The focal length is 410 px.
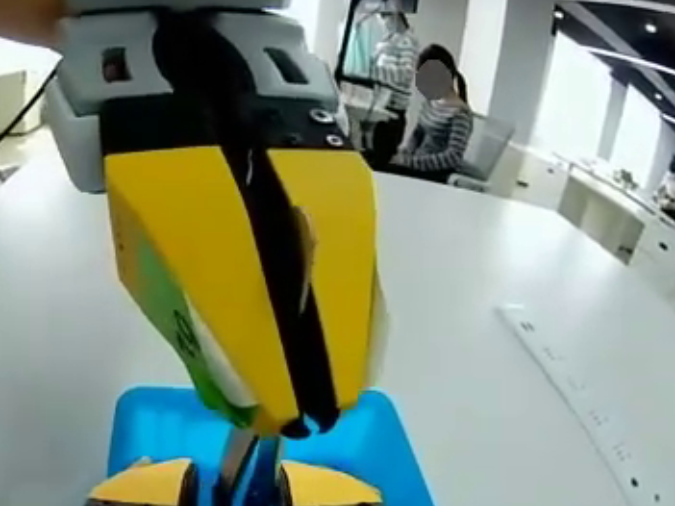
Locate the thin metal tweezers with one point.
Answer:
(227, 501)

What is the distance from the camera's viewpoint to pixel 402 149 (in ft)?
7.48

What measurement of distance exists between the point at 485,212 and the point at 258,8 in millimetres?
708

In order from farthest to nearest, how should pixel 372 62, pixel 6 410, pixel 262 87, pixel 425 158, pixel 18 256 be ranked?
1. pixel 425 158
2. pixel 372 62
3. pixel 18 256
4. pixel 6 410
5. pixel 262 87

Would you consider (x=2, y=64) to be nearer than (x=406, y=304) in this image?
No

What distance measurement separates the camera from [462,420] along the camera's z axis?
255 millimetres

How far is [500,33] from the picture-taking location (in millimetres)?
3407

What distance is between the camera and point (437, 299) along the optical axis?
396 mm

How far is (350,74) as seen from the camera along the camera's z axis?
5.938 feet

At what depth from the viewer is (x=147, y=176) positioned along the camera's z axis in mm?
62

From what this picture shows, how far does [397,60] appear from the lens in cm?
190.9

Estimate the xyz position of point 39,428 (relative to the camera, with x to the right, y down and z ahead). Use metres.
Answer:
(-0.152, 0.093, 0.156)

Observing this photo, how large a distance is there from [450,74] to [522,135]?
2493mm

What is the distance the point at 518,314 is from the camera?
411 millimetres

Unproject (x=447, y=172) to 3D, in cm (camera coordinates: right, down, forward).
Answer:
(59.0, -42.2, 206.9)

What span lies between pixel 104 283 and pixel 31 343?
8.7 centimetres

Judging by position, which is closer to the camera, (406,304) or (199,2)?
(199,2)

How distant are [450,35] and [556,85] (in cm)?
133.0
